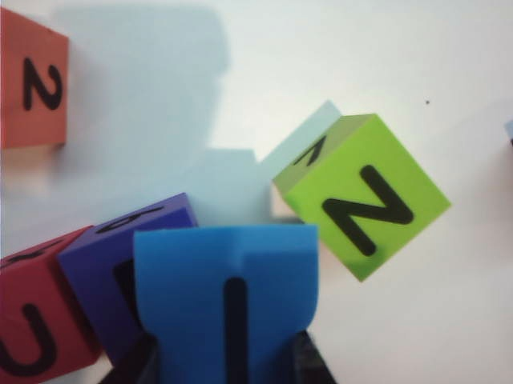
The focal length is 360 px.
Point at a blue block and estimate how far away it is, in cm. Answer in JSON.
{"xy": [227, 295], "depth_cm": 9.7}
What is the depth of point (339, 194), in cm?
14.6
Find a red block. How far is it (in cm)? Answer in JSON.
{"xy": [49, 342], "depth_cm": 15.2}
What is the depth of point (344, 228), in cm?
14.9
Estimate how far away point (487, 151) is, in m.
0.198
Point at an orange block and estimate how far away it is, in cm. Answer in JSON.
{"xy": [34, 51], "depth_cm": 14.9}
